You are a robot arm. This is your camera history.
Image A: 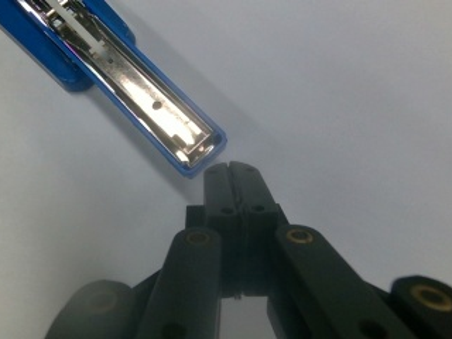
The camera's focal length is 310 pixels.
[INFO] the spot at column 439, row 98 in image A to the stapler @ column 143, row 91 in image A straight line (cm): 15
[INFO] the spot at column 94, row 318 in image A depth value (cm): 5
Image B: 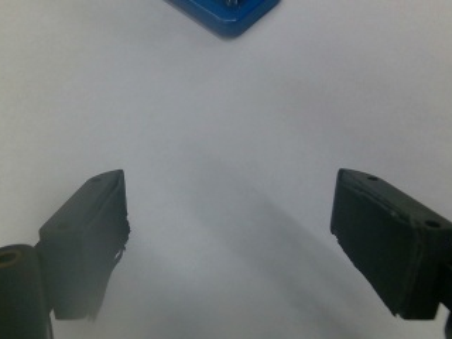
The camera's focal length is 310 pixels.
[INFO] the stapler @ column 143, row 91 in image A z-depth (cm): 13
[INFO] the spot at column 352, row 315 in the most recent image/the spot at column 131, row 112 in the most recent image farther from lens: spot at column 131, row 112 in the most recent image
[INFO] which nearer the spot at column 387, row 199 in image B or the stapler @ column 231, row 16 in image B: spot at column 387, row 199 in image B
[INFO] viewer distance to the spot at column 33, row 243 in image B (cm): 14
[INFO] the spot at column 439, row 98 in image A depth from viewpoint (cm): 17
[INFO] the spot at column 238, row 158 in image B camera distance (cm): 15
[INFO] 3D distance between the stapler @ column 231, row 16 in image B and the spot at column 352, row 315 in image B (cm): 16
